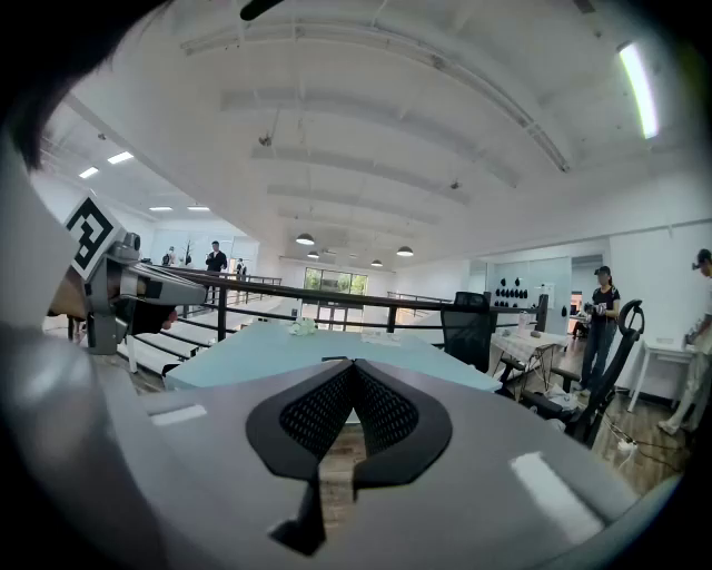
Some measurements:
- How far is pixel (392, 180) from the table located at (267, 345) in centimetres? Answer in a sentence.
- The direct distance between pixel (392, 180) and the table located at (267, 345) works out to 424 cm.
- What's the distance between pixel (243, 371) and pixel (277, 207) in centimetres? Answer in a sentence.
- Measured in 3D, the distance from pixel (243, 371) to pixel (277, 207) is 563 cm.
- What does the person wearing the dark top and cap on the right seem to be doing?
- Standing and handling something
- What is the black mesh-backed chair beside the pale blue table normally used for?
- Sitting on
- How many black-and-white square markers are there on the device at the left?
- There is one black-and-white square marker.
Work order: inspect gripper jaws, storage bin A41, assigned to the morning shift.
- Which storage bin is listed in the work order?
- Bin A41
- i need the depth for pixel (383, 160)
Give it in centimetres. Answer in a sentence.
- Pixel (383, 160) is at a depth of 312 cm.
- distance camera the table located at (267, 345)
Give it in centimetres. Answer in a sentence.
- Seen from the camera, the table located at (267, 345) lies at a depth of 70 cm.
